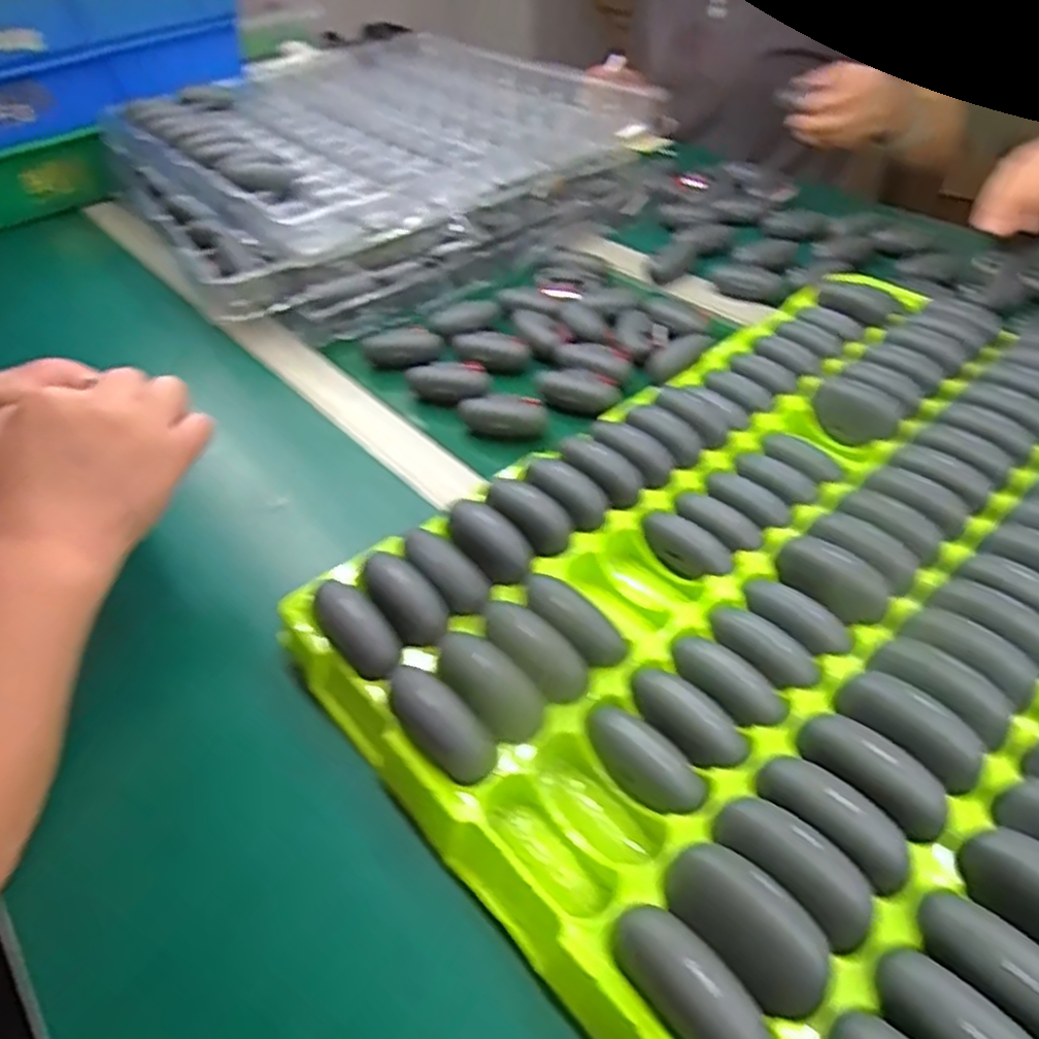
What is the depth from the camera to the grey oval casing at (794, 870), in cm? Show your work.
Opposite edges: (726, 805), (867, 935)
Physical size across the line of sight ≈ 7.7 cm
Size in pixels = sqrt((867 - 726)^2 + (935 - 805)^2) = 192 px
Focal length ≈ 750 px
Distance from the camera = focal length * physical size / size in pixels = 750 * 7.7 / 192 = 30.1 cm
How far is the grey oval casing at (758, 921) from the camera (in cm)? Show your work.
Opposite edges: (683, 851), (821, 1001)
Physical size across the line of sight ≈ 7.8 cm
Size in pixels = sqrt((821 - 683)^2 + (1001 - 851)^2) = 204 px
Distance from the camera = focal length * physical size / size in pixels = 750 * 7.8 / 204 = 28.7 cm
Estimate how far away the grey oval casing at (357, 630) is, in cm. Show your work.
Opposite edges: (320, 585), (392, 672)
Physical size across the line of sight ≈ 5.9 cm
Size in pixels = sqrt((392 - 320)^2 + (672 - 585)^2) = 113 px
Distance from the camera = focal length * physical size / size in pixels = 750 * 5.9 / 113 = 39.2 cm
